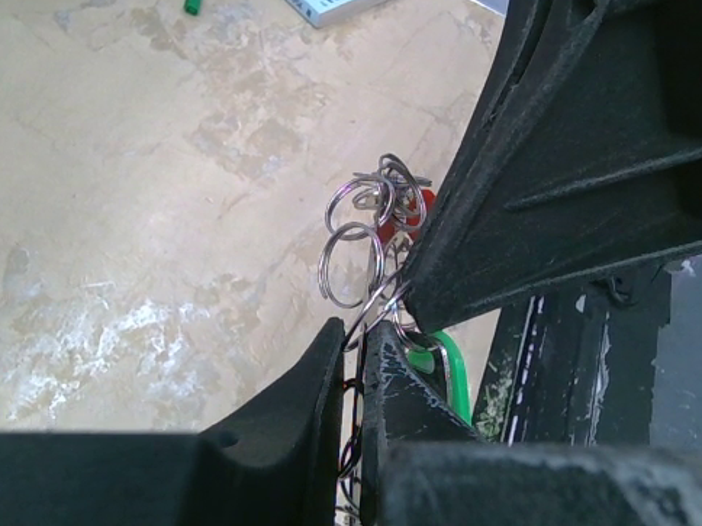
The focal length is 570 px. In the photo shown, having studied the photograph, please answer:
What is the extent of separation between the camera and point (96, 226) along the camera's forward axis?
1.371 feet

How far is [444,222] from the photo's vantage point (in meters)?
0.134

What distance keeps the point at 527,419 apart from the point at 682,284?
23.0 cm

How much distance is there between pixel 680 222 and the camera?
13.2cm

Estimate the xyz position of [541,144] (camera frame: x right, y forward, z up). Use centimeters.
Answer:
(4.4, 12.5, 2.7)

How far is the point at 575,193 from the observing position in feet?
0.415

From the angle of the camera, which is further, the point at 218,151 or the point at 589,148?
the point at 218,151

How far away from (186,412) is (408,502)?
1.197 ft

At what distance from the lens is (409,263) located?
5.65 inches

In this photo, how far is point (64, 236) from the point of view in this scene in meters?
0.409

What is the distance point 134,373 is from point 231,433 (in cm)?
32.7

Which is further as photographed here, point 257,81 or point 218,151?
point 257,81

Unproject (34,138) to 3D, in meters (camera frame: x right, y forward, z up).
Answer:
(-0.240, 0.440, 0.095)

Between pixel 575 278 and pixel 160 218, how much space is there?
36.0 centimetres

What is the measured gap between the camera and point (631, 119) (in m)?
0.125

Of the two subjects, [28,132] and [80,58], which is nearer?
[28,132]

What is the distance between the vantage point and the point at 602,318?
47.9cm

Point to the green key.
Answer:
(444, 362)
